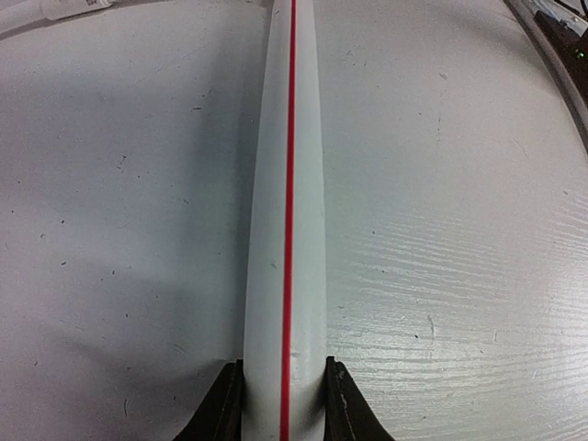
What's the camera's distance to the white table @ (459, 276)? The white table @ (459, 276) sits about 11.8 centimetres away.
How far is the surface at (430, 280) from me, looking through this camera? Looks like 11.7 centimetres.
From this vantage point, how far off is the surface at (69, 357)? 9.6 centimetres from the camera.
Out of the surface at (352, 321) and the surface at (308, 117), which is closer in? It's the surface at (352, 321).
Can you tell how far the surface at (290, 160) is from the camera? Around 12.5 centimetres.
